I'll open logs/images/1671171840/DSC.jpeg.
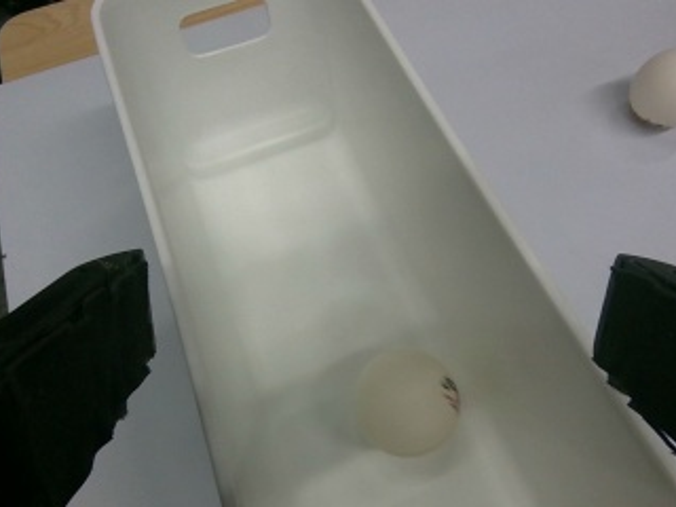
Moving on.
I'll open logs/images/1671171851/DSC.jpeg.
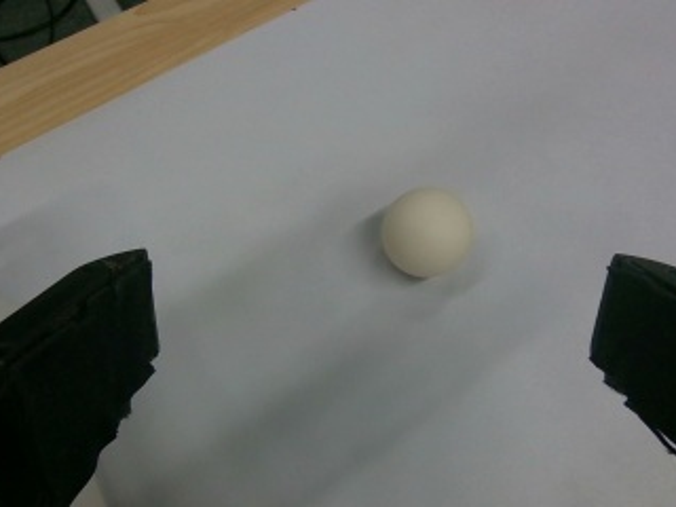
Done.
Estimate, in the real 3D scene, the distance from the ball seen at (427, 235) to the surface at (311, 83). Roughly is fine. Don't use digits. Thirteen centimetres
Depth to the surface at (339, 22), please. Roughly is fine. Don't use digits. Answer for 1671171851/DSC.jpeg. Twenty-nine centimetres
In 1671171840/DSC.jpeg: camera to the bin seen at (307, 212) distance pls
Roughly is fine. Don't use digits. Twenty-four centimetres
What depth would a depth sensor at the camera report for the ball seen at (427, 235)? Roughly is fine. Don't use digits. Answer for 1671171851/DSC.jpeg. Nineteen centimetres
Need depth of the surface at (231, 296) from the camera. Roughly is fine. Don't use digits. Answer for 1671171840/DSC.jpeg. Twenty-two centimetres
